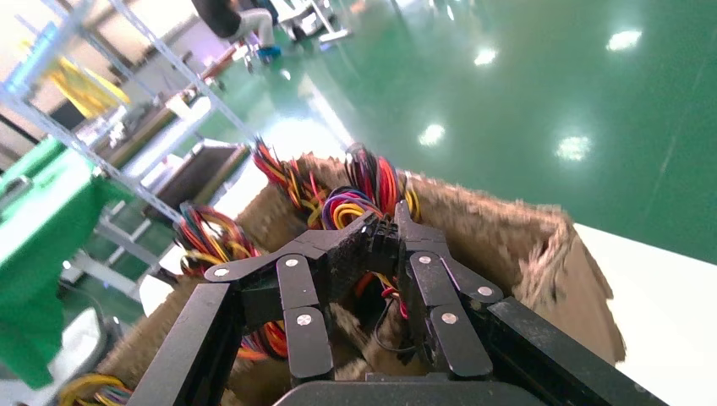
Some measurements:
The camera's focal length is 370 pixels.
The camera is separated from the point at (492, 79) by 180.0 centimeters.
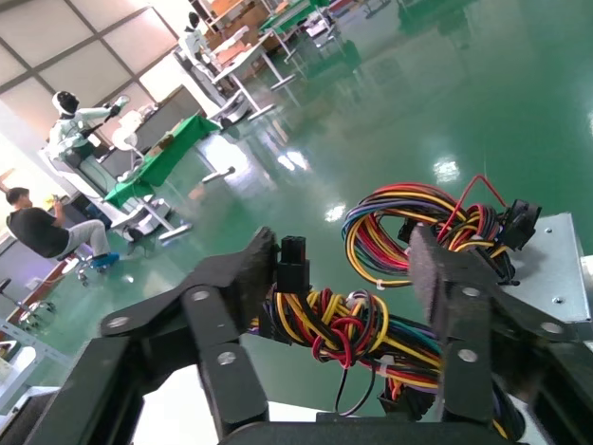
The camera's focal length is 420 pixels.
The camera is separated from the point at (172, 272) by 327.8 centimeters.
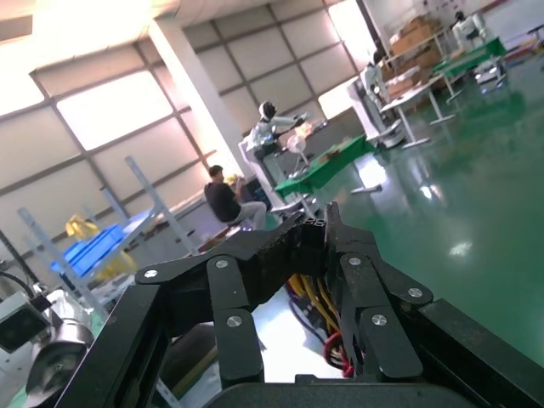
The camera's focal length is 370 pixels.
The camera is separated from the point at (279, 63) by 663.9 centimeters.
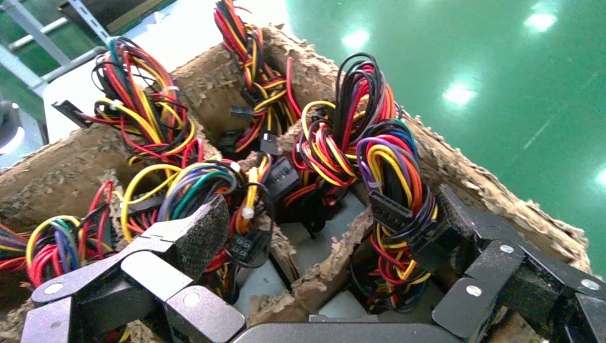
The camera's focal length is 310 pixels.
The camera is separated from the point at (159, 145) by 21.2 centimeters.
